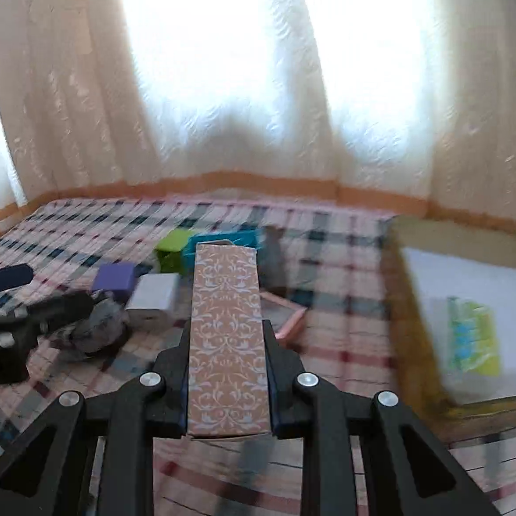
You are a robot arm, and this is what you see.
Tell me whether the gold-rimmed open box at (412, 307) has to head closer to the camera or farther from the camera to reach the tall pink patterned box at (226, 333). closer
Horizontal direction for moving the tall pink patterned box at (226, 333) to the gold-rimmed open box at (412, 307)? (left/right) right
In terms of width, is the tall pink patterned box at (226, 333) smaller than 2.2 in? Yes.
